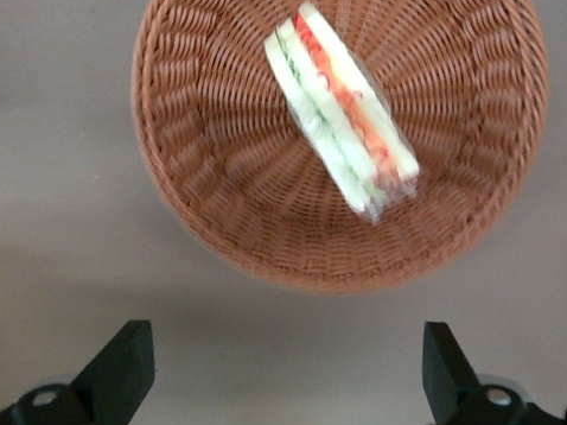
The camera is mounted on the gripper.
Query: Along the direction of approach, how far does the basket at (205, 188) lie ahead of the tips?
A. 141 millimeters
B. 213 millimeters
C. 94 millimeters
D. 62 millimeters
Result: B.
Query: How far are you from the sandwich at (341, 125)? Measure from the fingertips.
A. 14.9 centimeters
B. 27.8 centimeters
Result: A.
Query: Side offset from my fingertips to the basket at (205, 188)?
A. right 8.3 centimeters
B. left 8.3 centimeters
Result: B.
